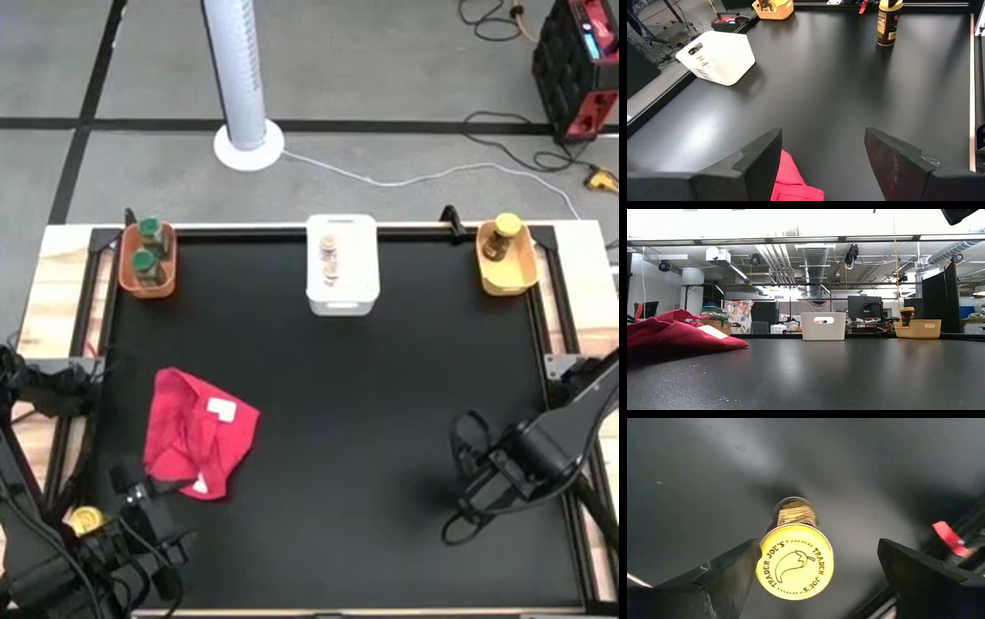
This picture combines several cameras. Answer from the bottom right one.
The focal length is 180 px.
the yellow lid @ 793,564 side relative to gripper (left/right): Left
